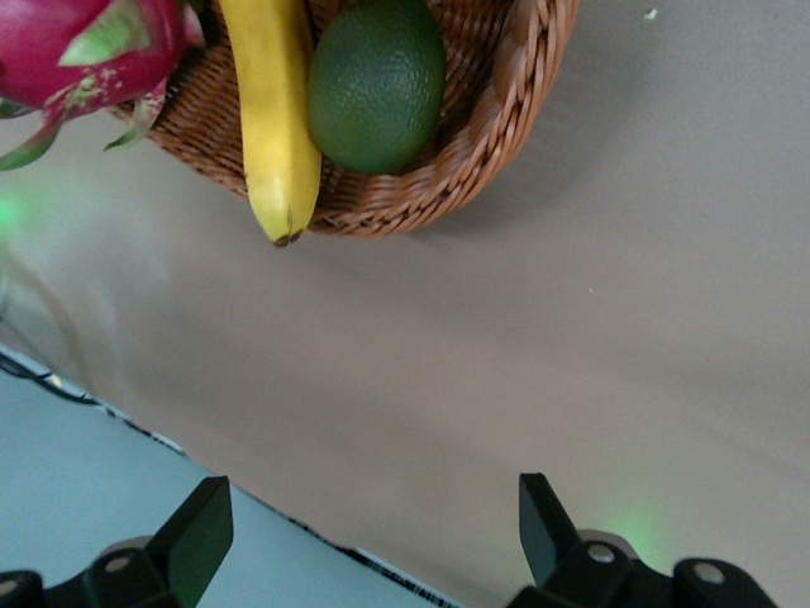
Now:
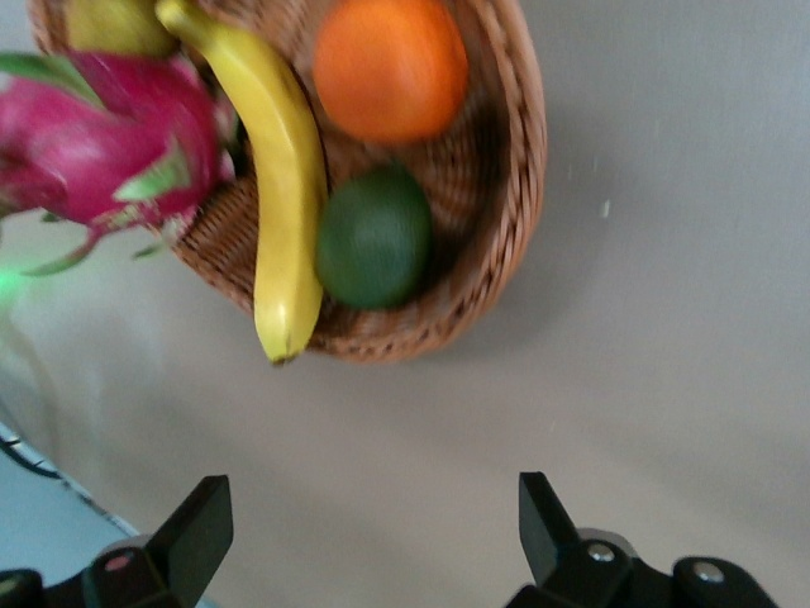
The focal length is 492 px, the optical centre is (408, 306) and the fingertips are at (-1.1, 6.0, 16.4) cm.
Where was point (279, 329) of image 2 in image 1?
[277, 205]
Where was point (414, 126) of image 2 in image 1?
out of view
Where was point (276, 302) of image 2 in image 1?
[270, 174]
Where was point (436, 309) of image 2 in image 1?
[454, 163]
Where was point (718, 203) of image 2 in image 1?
out of view
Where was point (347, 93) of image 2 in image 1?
out of view
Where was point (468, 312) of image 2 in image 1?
[493, 156]
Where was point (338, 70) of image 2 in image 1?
out of view
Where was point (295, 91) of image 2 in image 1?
out of view
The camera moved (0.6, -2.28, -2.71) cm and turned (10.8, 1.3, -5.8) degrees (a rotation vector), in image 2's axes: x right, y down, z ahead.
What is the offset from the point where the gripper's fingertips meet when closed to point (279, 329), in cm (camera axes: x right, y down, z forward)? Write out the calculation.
In image 1: (277, 205)
Lens distortion: small
With the camera's turn undone = (277, 205) rotated by (-10.8, -1.3, 5.8) degrees = (274, 286)
Disparity in y = 286 - 329 = -43 px
Pixels from centre = 286 - 306 = -20 px
Depth = (focal length · move down - pixels from centre · move ahead) / disparity = (492 · (-2.28) - (-20) · (-2.71)) / (-43) = (-1121.76 - 54.2) / (-43) = -1175.96 / (-43) = 27.3 cm
Right of the camera = (x - centre x) · depth / focal length = (279 - 408) · 27.3 / 492 = -7.2 cm
Down from the camera = (y - centre y) · depth / focal length = (329 - 306) · 27.3 / 492 = 1.3 cm
Offset = (right, down, depth) - fingertips = (-7.2, 1.3, 27.3) - (-1.1, 6.0, 16.4) = (-6.1, -4.7, 10.9) cm
Is that point where the fingertips would close? no
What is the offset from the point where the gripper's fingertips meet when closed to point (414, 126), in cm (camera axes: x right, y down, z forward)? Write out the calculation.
In image 1: out of view, so can't triangulate
Estimated depth ≈ 22.6 cm
Right of the camera = (x - centre x) · depth / focal length = (414 - 408) · 22.6 / 492 = 0.3 cm
Down from the camera = (y - centre y) · depth / focal length = (126 - 306) · 22.6 / 492 = -8.3 cm
Offset = (right, down, depth) - fingertips = (0.3, -8.3, 22.6) - (-1.1, 6.0, 16.4) = (1.4, -14.3, 6.2) cm
Is that point where the fingertips would close? no
